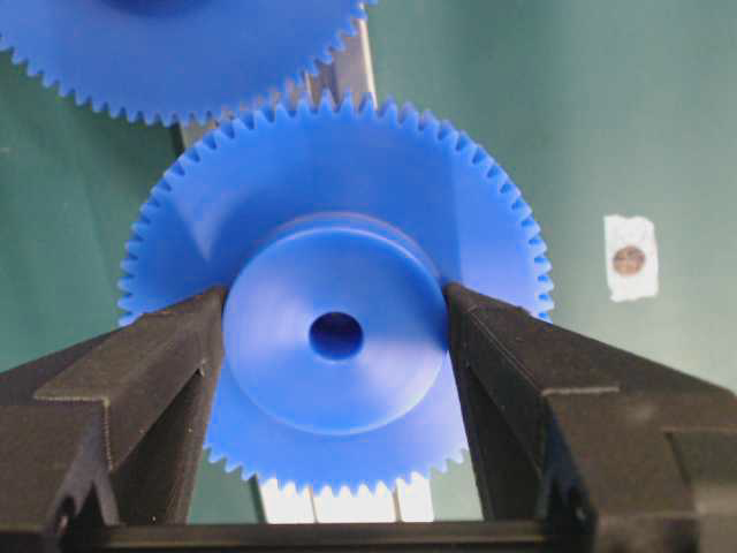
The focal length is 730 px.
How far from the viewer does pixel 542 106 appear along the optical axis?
0.248m

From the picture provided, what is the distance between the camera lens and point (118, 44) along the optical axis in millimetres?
191

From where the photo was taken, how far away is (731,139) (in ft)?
0.819

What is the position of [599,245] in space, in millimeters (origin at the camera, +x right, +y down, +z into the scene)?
(89, -9, 266)

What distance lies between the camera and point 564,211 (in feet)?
0.858

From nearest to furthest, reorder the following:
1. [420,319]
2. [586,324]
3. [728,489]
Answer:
[728,489], [420,319], [586,324]

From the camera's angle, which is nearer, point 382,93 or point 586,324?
point 382,93

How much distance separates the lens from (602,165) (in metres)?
0.255

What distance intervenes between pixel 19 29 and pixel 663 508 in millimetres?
191

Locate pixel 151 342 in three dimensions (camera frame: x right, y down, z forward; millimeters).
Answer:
(-35, 12, 125)

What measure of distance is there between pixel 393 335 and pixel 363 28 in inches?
4.02

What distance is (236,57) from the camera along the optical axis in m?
0.191

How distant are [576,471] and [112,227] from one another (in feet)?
0.730

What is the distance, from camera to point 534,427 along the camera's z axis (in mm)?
96

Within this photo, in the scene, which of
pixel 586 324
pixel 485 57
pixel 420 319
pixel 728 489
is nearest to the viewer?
pixel 728 489

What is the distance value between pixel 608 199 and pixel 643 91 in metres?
0.038

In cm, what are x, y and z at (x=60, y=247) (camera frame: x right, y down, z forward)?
(-10.9, -0.9, 27.1)

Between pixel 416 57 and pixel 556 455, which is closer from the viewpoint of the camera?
pixel 556 455

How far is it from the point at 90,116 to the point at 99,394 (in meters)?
0.179

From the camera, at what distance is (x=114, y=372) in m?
0.108

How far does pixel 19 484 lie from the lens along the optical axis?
0.261ft

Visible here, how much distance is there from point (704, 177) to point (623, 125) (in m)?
0.035
